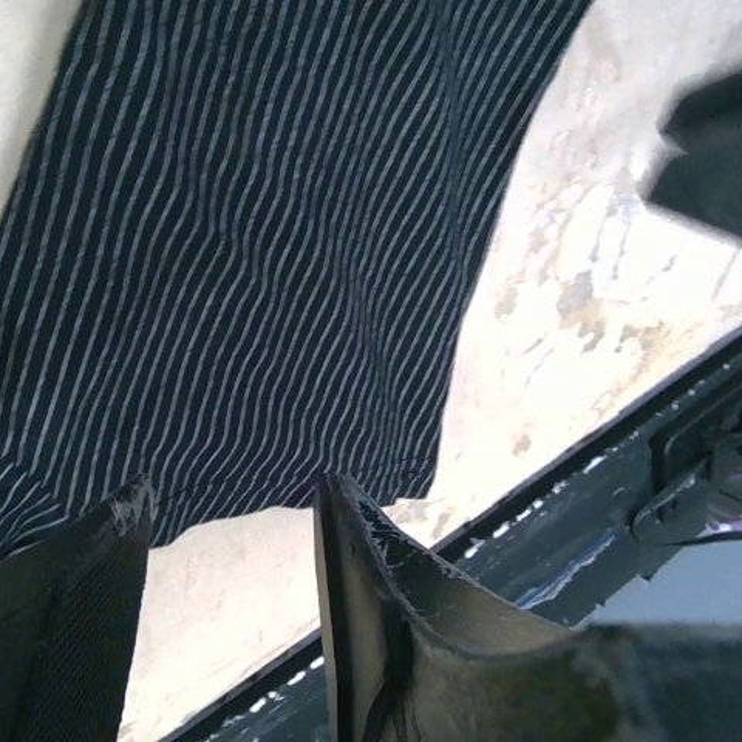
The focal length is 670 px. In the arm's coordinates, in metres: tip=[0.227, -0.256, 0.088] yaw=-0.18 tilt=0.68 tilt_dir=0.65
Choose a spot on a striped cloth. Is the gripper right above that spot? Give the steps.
Striped cloth: pixel (241, 240)
Spot straight below the gripper: (142, 384)
Error right in the image ~ 0.034 m
Error up in the image ~ 0.043 m
Image right, in the arm's axes = (cos(yaw), sin(yaw)) = (cos(-0.18), sin(-0.18)) = (0.984, -0.179)
Image up, in the arm's axes = (-sin(yaw), cos(yaw)) = (0.179, 0.984)
Move = error right * image right + error up * image up = 0.034 * (0.984, -0.179) + 0.043 * (0.179, 0.984) = (0.041, 0.036) m
New position = tip + move = (0.227, -0.256) + (0.041, 0.036) = (0.268, -0.220) m
Distance to move = sqrt(0.041**2 + 0.036**2) = 0.055 m
Lined up (within 0.02 m)? 0.055 >= 0.02, so no
